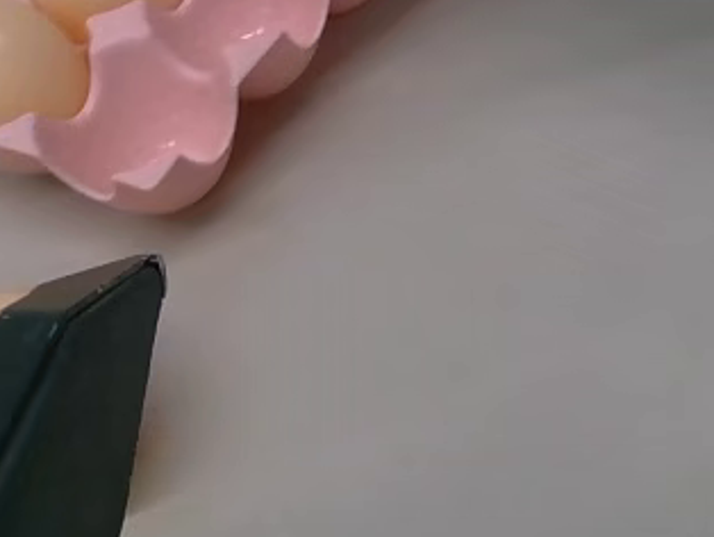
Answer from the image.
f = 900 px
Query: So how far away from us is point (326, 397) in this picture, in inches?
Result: Roughly 7.3 in.
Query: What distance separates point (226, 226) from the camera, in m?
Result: Estimated at 0.226 m.
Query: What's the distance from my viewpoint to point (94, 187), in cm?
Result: About 22.1 cm from the camera.
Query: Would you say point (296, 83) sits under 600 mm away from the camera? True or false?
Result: True.
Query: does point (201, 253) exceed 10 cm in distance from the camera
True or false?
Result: True.
